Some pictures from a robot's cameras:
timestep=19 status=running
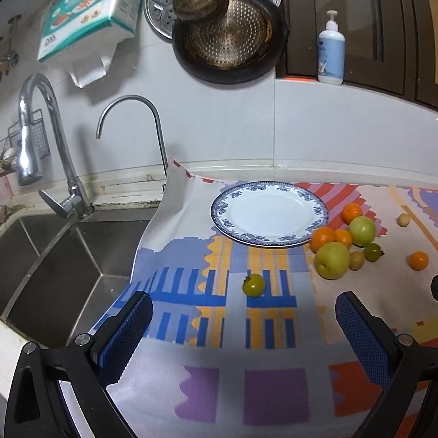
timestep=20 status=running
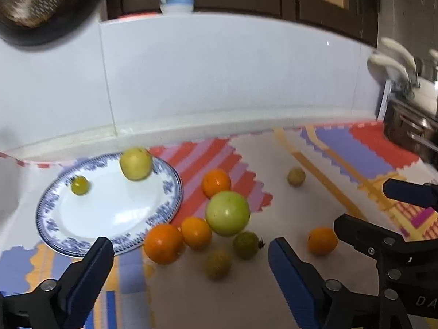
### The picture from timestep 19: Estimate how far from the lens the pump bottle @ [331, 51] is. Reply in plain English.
The camera is separated from the pump bottle @ [331, 51] by 12.9 inches.

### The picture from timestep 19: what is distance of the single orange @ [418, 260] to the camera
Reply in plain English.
The single orange @ [418, 260] appears at a camera distance of 10.7 inches.

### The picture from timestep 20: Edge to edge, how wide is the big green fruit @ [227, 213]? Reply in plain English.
A gripper closing on the big green fruit @ [227, 213] needs an opening of about 1.9 inches.

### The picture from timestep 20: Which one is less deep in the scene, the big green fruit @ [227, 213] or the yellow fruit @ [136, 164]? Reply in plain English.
Between the big green fruit @ [227, 213] and the yellow fruit @ [136, 164], the one more in the foreground is the big green fruit.

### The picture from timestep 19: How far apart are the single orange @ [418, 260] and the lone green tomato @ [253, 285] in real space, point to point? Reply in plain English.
A string stretched from the single orange @ [418, 260] to the lone green tomato @ [253, 285] would measure 10.5 inches.

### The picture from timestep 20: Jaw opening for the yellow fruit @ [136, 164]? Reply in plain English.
The real-world width of the yellow fruit @ [136, 164] is close to 1.9 inches.

